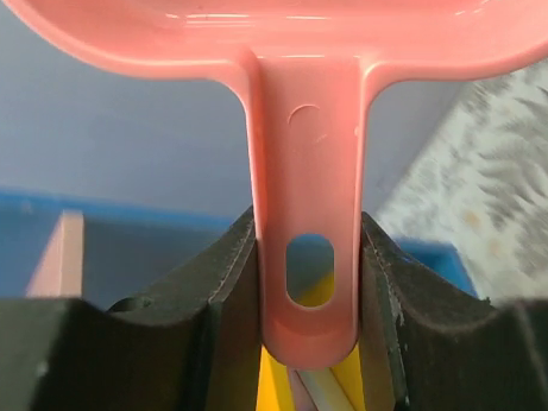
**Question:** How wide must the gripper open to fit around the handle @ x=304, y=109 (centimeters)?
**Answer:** ~2.5 cm

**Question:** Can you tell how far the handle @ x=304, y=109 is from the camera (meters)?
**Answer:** ~0.106 m

